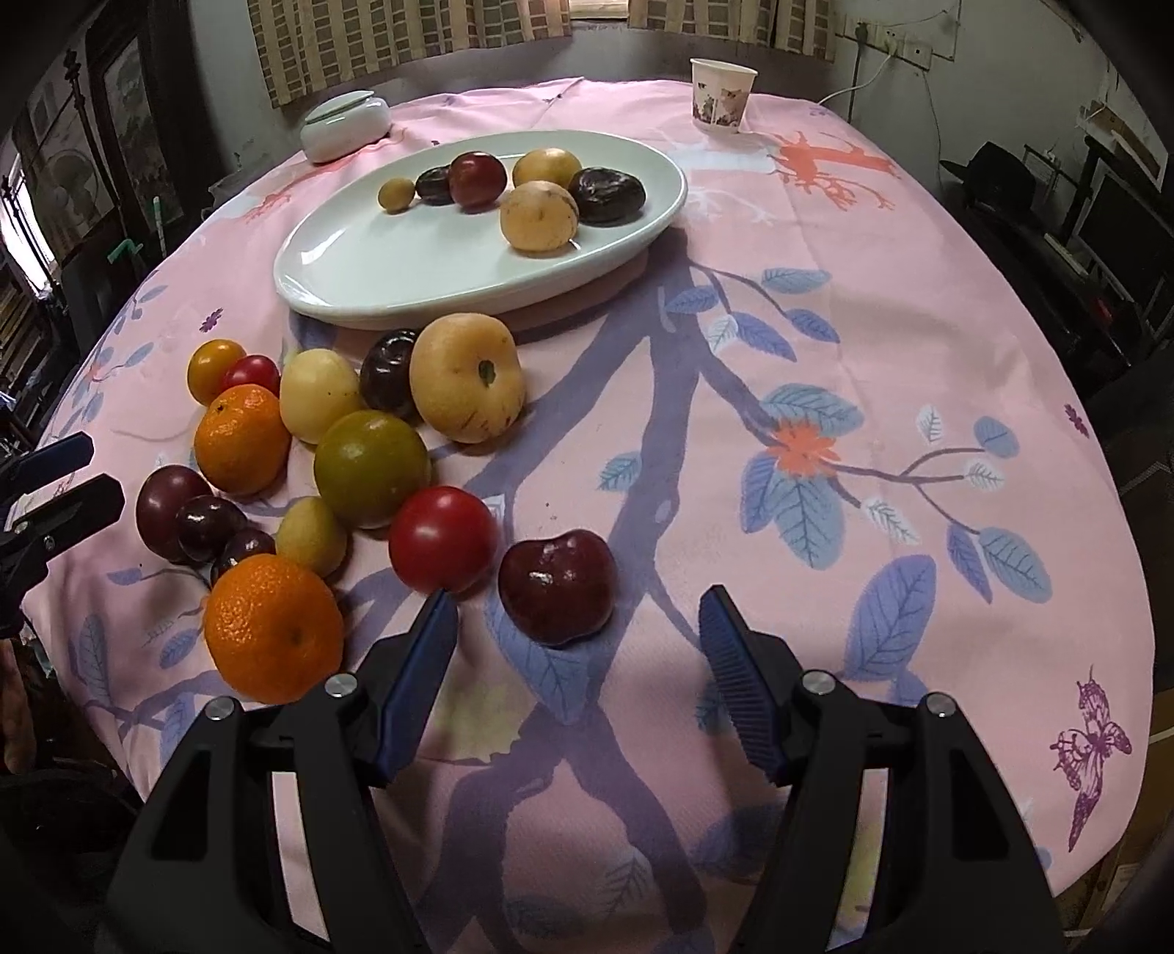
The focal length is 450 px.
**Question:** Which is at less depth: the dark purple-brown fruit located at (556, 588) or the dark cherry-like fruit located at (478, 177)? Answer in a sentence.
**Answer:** Weighing the dark purple-brown fruit located at (556, 588) against the dark cherry-like fruit located at (478, 177) for camera distance, the nearer is the dark purple-brown fruit.

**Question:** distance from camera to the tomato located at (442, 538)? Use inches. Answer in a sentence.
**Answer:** The range from the camera to the tomato located at (442, 538) is 4.7 in.

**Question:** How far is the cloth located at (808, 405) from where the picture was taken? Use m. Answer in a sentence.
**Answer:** Along the camera's viewing axis, the cloth located at (808, 405) is 0.160 m out.

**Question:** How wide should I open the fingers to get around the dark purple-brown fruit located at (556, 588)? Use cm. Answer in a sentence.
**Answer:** To grasp the dark purple-brown fruit located at (556, 588), the gripper must open about 3.2 cm.

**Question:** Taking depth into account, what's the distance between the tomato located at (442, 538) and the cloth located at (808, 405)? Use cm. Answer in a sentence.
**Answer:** Between the tomato located at (442, 538) and the cloth located at (808, 405), the distance is 14.2 cm.

